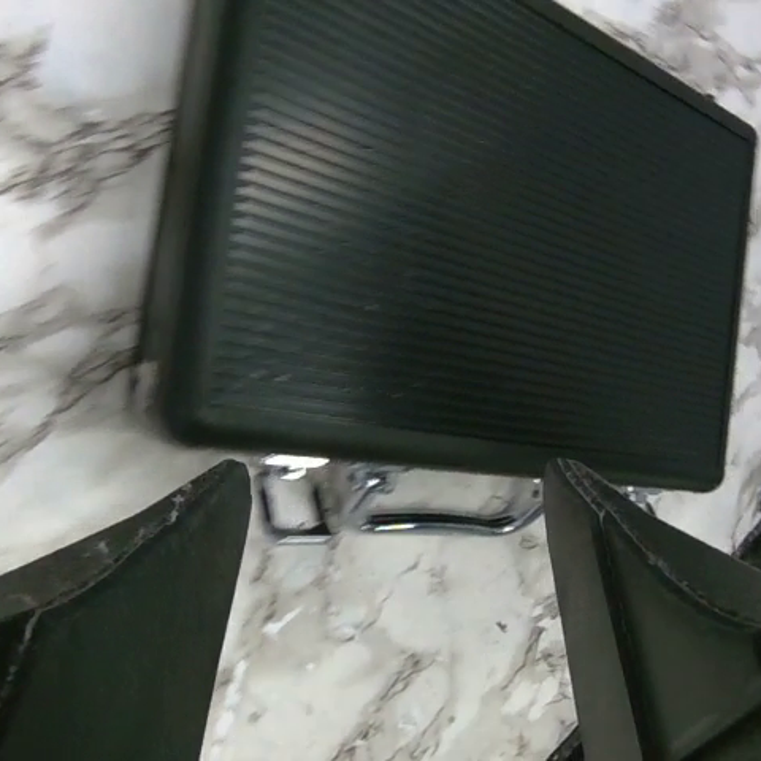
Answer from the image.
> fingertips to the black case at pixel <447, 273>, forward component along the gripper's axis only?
12.1 centimeters
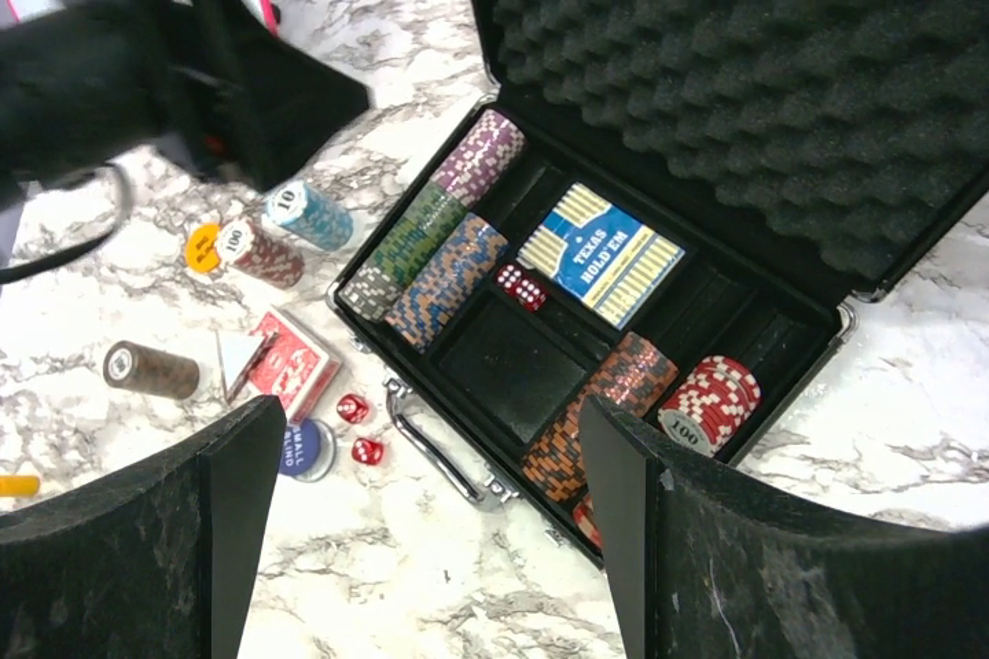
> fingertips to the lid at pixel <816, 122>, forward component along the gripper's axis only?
17.2 centimeters
